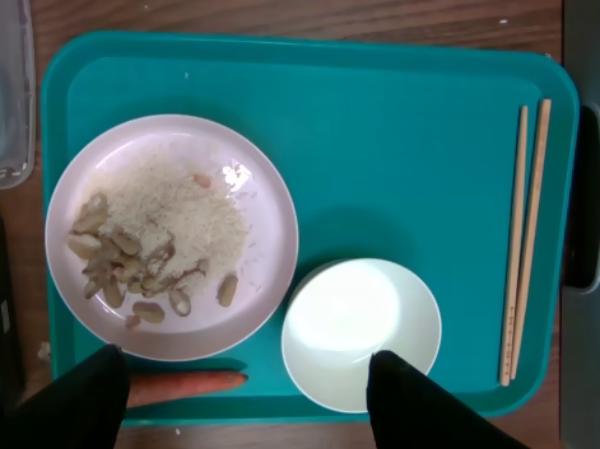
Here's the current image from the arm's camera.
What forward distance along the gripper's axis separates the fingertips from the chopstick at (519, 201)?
Estimated 242 mm.
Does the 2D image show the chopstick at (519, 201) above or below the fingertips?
The chopstick at (519, 201) appears above the fingertips in the 2D image.
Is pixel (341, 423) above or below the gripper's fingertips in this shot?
In the shot, pixel (341, 423) is below the gripper's fingertips.
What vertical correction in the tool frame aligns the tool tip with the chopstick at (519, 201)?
The gripper should go 63 mm down.
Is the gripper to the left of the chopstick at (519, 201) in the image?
Yes
